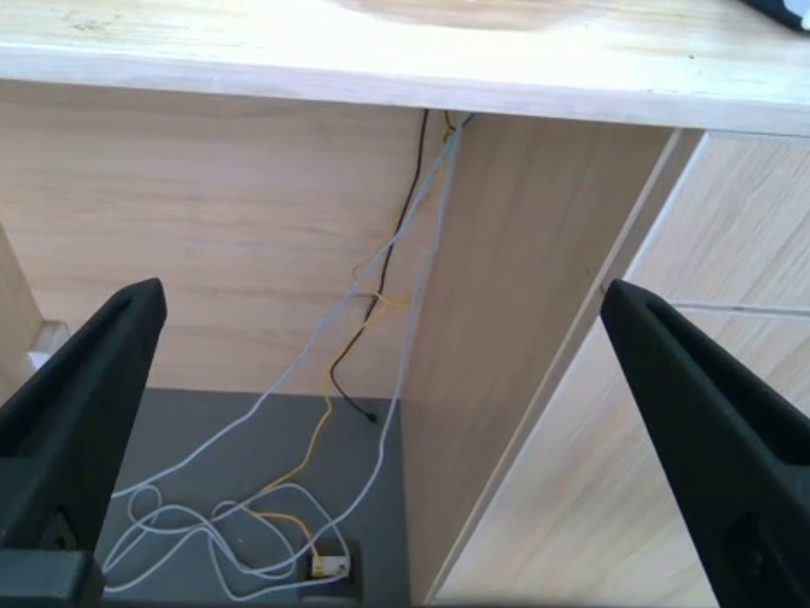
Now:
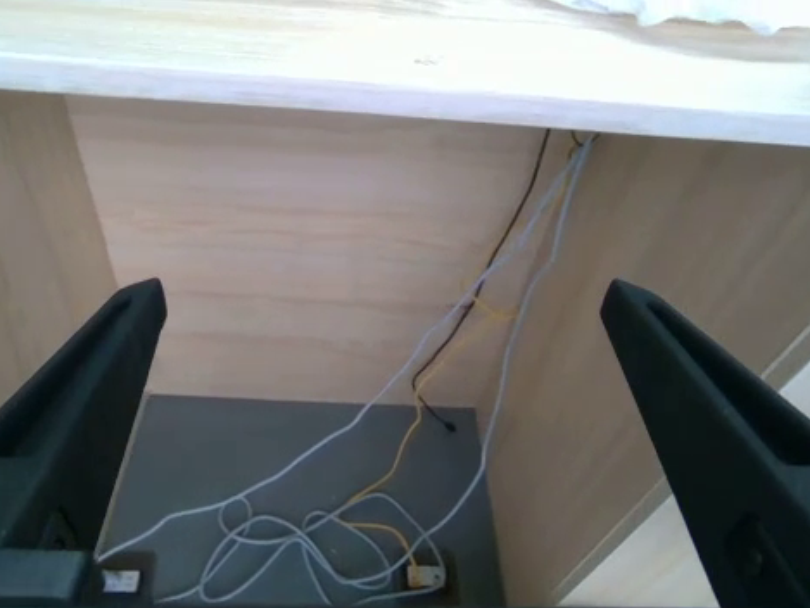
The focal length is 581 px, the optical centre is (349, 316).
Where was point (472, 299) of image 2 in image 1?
[375, 288]
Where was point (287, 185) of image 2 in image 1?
[173, 172]
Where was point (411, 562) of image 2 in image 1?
[314, 551]
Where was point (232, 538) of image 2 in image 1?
[138, 527]
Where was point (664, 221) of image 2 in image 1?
[506, 204]
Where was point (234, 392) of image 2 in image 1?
[155, 382]
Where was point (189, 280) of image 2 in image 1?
[85, 268]
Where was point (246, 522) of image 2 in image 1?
[154, 511]
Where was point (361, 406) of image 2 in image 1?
[283, 397]
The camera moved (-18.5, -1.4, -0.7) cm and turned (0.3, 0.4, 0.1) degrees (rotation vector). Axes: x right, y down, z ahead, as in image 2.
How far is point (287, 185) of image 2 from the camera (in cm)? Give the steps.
Same point in image 1: (173, 172)
Lens distortion: small
Without the rotation = (173, 172) rotated by (-0.3, -0.4, -0.1) degrees = (169, 175)
Shift in x = 169 - 287 = -118 px
Pixels from centre = 169 - 349 = -180 px
Depth = (focal length × move right - pixels from centre × move ahead) / shift = (581 × (-18.5) - (-180) × (-0.7)) / (-118) = (-10748.5 - 126) / (-118) = -10874.5 / (-118) = 92.2 cm
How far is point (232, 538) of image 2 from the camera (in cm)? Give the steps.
Same point in image 1: (138, 527)
Lens distortion: small
Without the rotation = (138, 527) rotated by (-0.3, -0.4, -0.1) degrees = (133, 531)
Shift in x = 133 - 232 = -99 px
Pixels from centre = 133 - 349 = -216 px
Depth = (focal length × move right - pixels from centre × move ahead) / shift = (581 × (-18.5) - (-216) × (-0.7)) / (-99) = (-10748.5 - 151.2) / (-99) = -10899.7 / (-99) = 110.1 cm
